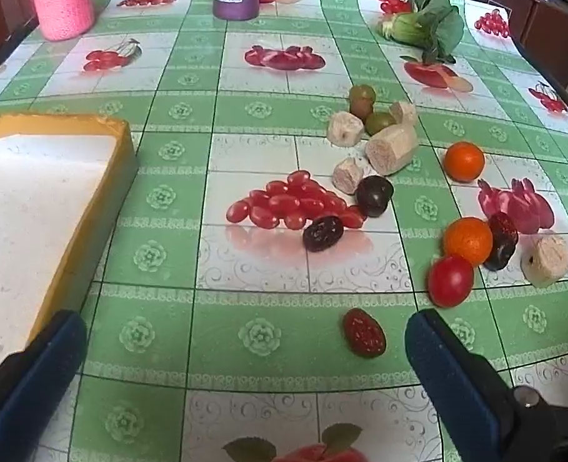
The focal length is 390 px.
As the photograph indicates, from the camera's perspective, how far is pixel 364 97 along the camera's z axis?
0.316 metres

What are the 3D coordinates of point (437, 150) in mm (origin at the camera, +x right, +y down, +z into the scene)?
(139, -69, 319)

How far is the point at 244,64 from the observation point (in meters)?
0.373

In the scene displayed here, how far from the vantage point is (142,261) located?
0.737ft

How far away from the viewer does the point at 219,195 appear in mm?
262

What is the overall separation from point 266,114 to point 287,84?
5.7 centimetres

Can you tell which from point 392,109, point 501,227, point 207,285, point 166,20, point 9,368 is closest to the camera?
point 9,368

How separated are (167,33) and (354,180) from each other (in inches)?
12.55

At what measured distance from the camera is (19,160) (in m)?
0.261

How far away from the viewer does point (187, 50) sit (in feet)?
1.259

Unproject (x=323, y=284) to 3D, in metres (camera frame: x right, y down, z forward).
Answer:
(0.024, 0.032, 0.230)

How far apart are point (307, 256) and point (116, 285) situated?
4.68 inches

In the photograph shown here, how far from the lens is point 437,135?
333mm

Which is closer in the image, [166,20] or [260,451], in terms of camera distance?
[260,451]

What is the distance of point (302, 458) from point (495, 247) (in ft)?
0.596

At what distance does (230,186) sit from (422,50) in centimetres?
35.3

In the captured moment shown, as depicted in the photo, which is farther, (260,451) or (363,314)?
(363,314)

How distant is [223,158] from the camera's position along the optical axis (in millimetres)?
285

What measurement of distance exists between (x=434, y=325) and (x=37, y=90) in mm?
415

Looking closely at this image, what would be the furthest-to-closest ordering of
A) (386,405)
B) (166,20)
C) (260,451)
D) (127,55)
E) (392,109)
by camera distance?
(166,20)
(127,55)
(392,109)
(386,405)
(260,451)

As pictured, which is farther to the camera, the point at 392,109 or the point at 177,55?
the point at 177,55

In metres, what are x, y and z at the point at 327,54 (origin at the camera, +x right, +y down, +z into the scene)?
(0.053, -0.199, 0.403)

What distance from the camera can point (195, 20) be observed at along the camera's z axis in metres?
0.440
